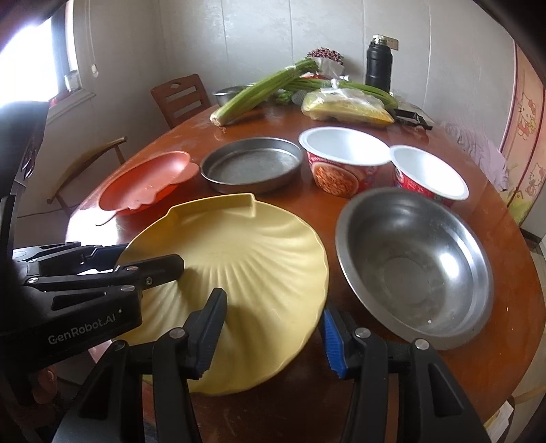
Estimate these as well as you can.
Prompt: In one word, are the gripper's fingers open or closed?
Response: Open

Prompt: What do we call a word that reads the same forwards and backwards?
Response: A palindrome

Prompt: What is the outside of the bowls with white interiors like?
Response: Red with a white pattern

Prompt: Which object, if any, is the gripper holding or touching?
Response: It appears to be holding or touching a yellow bowl.

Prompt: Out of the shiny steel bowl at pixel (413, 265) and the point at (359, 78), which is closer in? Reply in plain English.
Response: Weighing the shiny steel bowl at pixel (413, 265) against the point at (359, 78) for camera distance, the nearer is the shiny steel bowl at pixel (413, 265).

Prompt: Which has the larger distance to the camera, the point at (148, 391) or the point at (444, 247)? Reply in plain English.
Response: Of the point at (148, 391) and the point at (444, 247), the one with the larger depth is the point at (444, 247).

